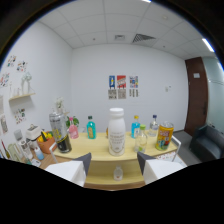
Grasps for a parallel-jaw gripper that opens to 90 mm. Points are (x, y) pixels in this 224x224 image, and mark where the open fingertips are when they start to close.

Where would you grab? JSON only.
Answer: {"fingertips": [[112, 168], [123, 172]]}

